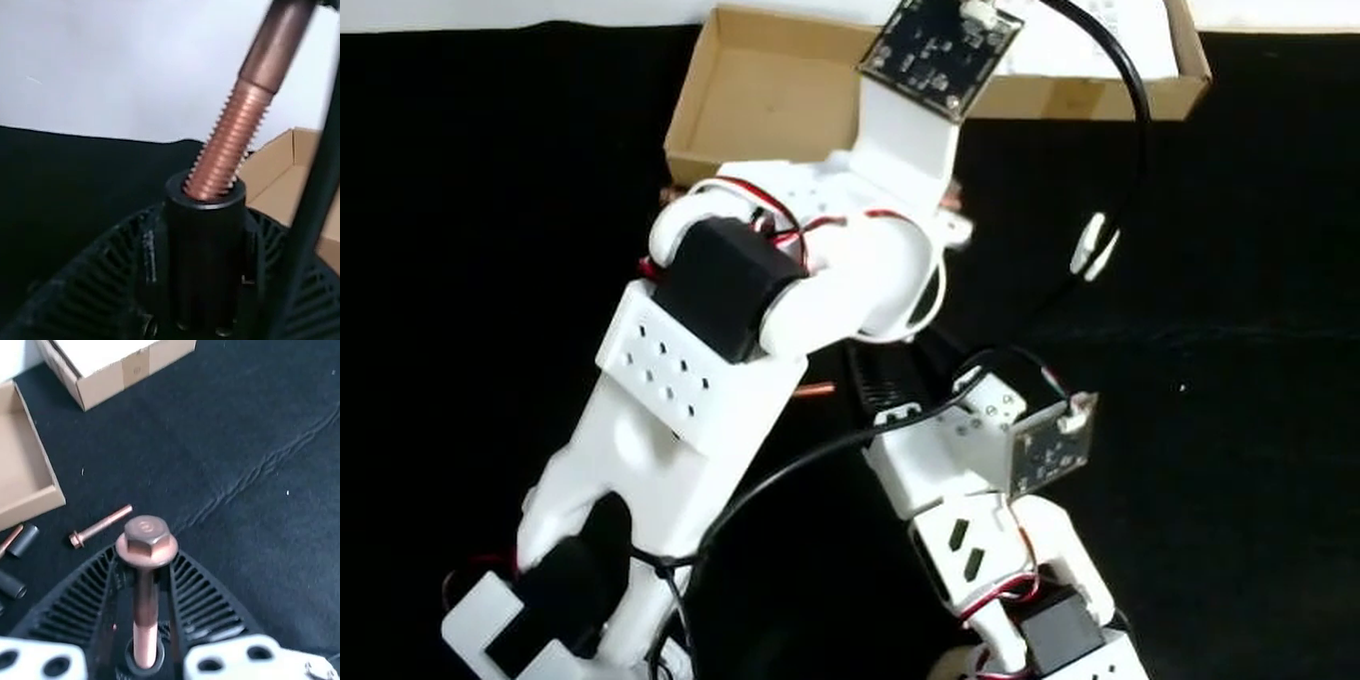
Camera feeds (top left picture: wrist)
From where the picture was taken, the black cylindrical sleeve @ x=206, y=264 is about 12.1 centimeters away.
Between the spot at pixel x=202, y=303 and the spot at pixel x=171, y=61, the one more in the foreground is the spot at pixel x=202, y=303.
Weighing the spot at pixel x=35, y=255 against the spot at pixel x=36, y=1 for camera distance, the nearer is the spot at pixel x=35, y=255.
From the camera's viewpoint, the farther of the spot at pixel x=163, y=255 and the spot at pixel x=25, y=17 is the spot at pixel x=25, y=17.
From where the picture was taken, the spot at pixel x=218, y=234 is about 11.7 centimeters away.
